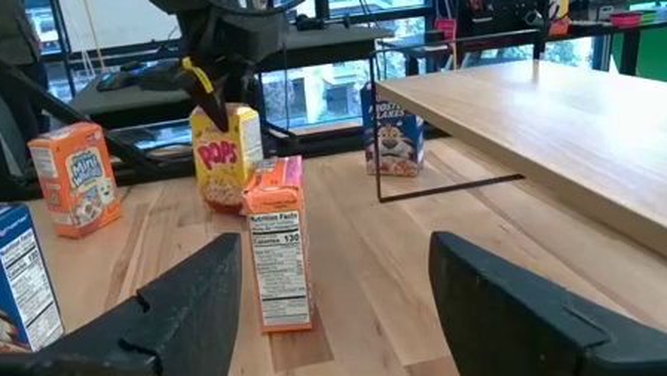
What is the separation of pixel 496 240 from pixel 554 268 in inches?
2.57

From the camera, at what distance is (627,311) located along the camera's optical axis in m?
0.38

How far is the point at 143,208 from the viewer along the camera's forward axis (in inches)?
24.95

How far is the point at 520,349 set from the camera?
73 millimetres

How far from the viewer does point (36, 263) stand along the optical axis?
359 mm

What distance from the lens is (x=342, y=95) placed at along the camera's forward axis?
248.9 cm

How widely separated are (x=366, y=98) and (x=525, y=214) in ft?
0.81

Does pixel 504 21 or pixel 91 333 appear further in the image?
pixel 504 21

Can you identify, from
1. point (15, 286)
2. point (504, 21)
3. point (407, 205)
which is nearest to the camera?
point (15, 286)

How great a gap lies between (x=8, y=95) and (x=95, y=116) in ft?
1.10

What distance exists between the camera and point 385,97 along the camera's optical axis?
20.14 inches

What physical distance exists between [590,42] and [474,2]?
46.36 inches

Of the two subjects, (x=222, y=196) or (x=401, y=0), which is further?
(x=401, y=0)

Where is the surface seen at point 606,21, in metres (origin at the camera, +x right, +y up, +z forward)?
(1.509, 0.925, 2.744)

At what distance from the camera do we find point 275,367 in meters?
0.35

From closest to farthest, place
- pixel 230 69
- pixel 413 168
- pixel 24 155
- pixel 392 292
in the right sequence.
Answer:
pixel 392 292, pixel 230 69, pixel 413 168, pixel 24 155

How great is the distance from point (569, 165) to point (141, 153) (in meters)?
0.63

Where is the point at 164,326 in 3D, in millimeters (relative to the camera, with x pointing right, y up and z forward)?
(-23, -19, 64)

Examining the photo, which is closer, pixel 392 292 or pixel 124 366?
pixel 124 366

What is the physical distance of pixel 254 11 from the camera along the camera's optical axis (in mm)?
464

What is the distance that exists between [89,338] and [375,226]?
1.598 feet

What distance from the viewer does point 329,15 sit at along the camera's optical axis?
156.5 centimetres

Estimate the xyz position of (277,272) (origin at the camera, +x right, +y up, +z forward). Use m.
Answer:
(-0.042, -0.062, 0.358)
